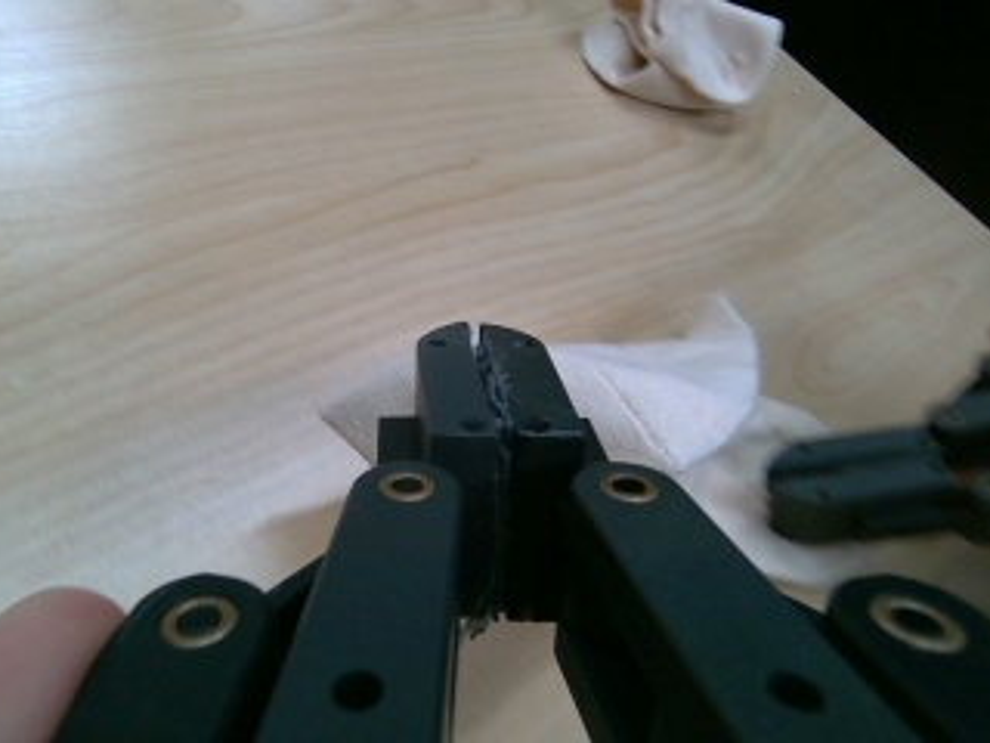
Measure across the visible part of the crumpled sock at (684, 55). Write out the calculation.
True size ≈ 9.2 cm
Opposite edges: (583, 55), (774, 55)
Apparent size = 774 − 583 = 191 px
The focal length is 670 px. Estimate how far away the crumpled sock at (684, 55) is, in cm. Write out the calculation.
Distance from the camera = focal length × true size ÷ apparent size = 670 × 9.2 ÷ 191 = 32.3 cm
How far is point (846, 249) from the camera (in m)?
0.32
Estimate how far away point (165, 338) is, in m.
0.16
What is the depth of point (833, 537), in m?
0.18
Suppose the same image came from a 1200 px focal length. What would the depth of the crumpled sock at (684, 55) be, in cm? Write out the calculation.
Distance from the camera = focal length × true size ÷ apparent size = 1200 × 9.2 ÷ 191 = 57.8 cm
